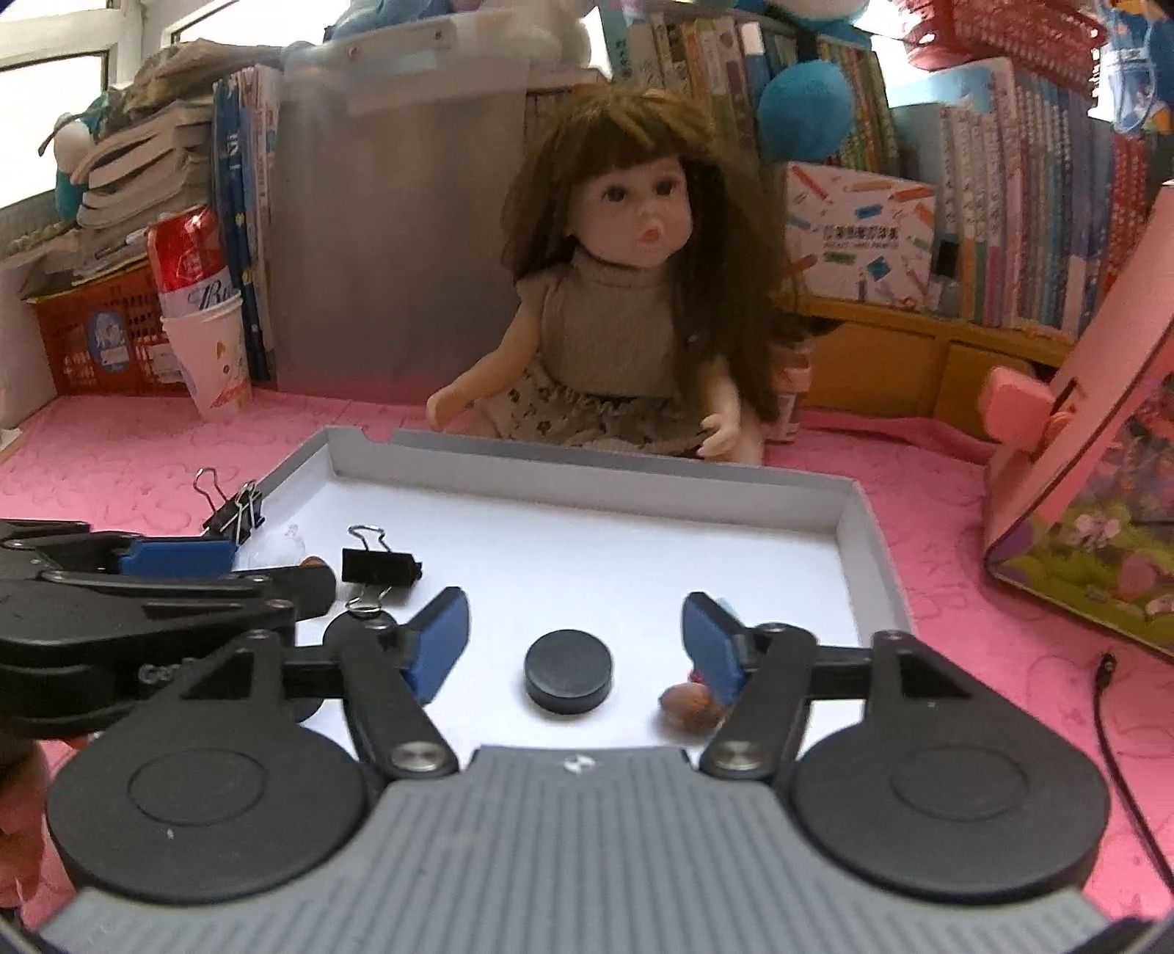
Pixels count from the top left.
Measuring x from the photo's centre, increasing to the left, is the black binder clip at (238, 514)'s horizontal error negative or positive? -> Positive
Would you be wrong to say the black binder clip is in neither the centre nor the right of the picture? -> No
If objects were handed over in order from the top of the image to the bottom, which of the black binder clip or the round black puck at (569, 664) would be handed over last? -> The round black puck
